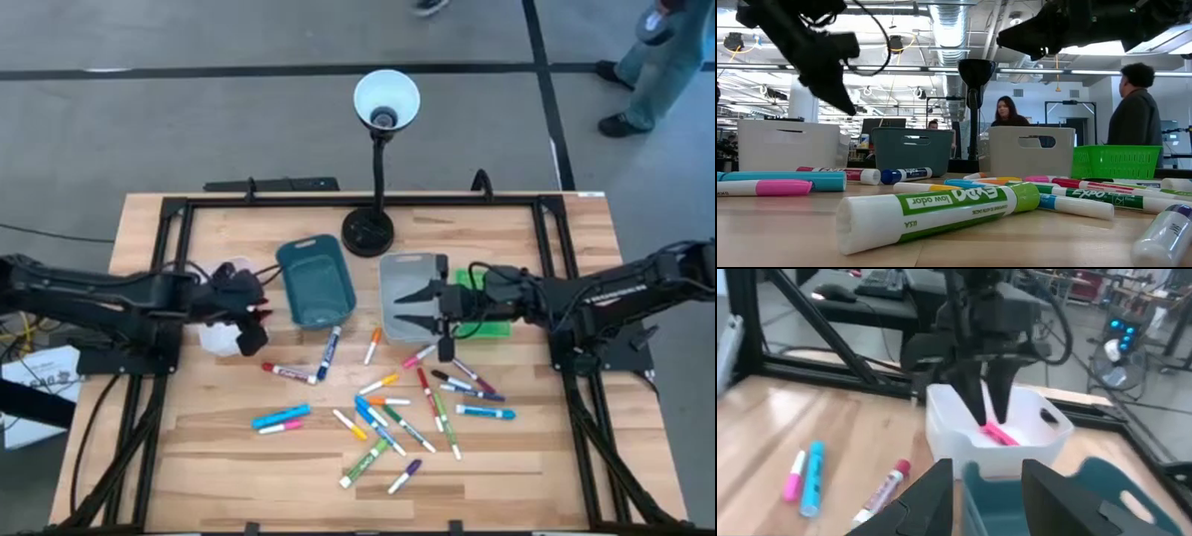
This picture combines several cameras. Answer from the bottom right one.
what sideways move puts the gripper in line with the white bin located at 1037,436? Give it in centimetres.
Right: 12 cm.
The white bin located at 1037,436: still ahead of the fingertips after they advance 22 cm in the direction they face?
Yep.
